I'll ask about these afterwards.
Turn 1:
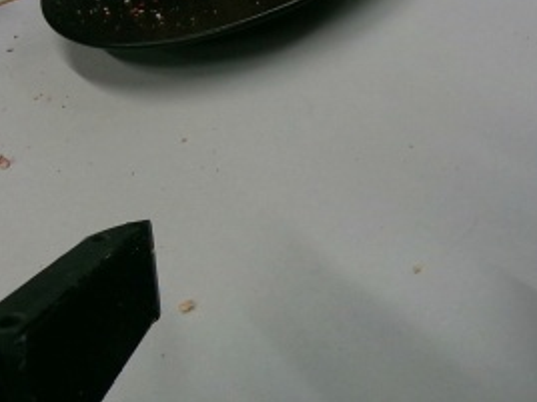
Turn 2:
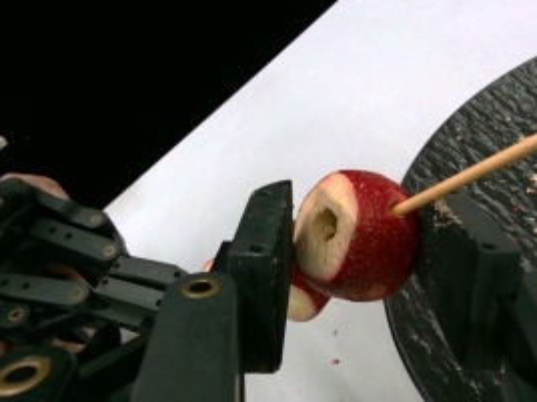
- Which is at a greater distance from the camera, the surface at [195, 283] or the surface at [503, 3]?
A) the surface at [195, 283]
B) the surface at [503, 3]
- B
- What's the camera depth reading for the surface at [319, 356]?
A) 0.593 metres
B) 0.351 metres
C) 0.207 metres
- C
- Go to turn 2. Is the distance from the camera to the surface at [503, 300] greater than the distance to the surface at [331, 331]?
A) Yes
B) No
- B
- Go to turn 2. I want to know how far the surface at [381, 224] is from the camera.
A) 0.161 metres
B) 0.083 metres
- B
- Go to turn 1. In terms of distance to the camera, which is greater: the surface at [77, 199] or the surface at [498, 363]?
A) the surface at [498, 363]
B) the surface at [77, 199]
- B
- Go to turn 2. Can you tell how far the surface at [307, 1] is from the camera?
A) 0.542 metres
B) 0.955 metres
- B
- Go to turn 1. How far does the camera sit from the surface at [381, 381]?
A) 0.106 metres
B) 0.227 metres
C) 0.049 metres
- A
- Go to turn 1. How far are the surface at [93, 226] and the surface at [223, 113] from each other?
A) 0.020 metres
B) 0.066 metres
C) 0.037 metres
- B
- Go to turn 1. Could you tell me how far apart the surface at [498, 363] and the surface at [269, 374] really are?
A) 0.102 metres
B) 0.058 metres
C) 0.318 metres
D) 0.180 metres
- B
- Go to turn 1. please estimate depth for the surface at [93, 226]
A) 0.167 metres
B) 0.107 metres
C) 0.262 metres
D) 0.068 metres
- A
